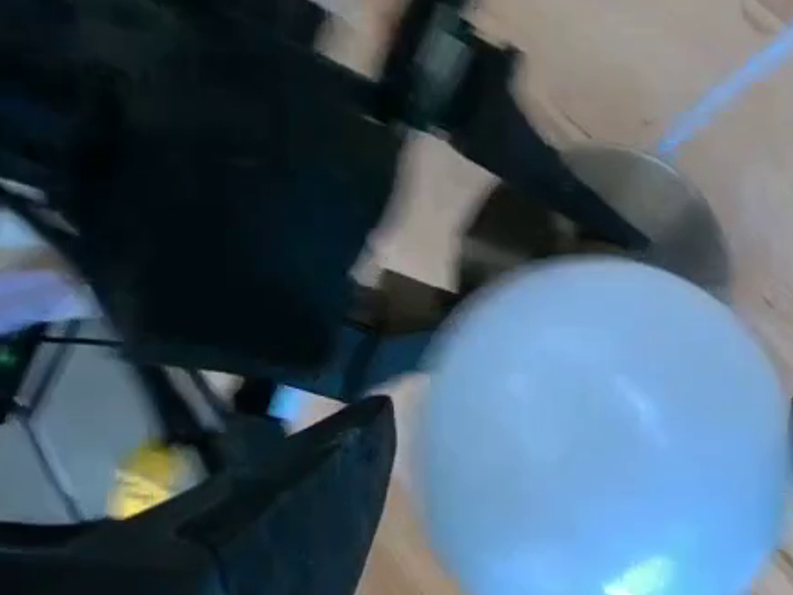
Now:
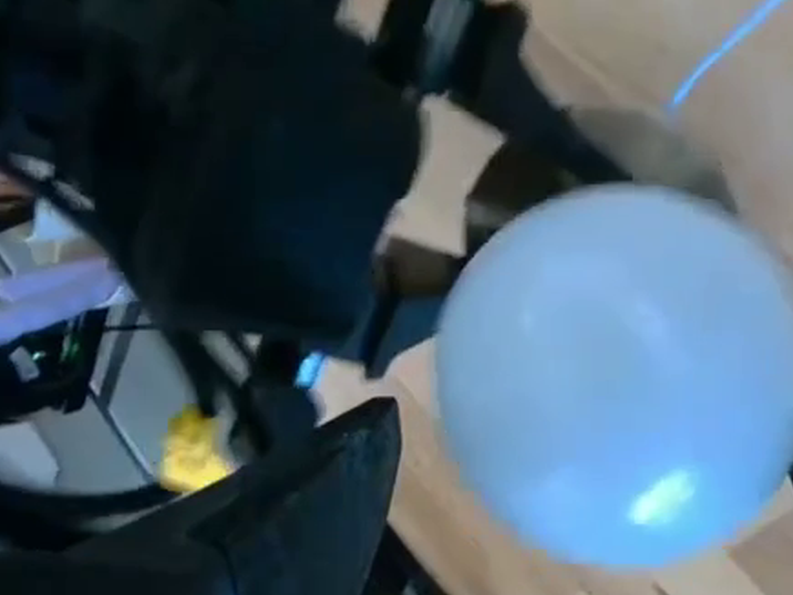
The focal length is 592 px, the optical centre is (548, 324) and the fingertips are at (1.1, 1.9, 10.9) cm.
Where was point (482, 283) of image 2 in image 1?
[467, 344]
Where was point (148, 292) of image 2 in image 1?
[117, 311]
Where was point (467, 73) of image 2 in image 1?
[459, 113]
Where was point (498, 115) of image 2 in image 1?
[489, 159]
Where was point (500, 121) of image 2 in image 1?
[491, 164]
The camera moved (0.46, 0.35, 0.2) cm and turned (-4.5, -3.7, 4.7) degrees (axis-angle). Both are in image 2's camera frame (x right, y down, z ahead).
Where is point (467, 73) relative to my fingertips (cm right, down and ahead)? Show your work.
In image 1: (459, 113)
Lens distortion: small
Without the rotation = (459, 113) rotated by (4.5, 3.7, -4.7) degrees = (476, 68)
Parallax in x = 476 - 467 = 9 px, too small to triangulate
Depth by eye ≈ 14.7 cm
Right of the camera = (x - centre x) · depth / focal length = (467 - 548) · 14.7 / 592 = -2.0 cm
Down from the camera = (y - centre y) · depth / focal length = (73 - 324) · 14.7 / 592 = -6.2 cm
Offset = (right, down, depth) - fingertips = (-2.0, -6.2, 14.7) - (1.1, 1.9, 10.9) = (-3.1, -8.1, 3.8) cm
Between the fingers? no
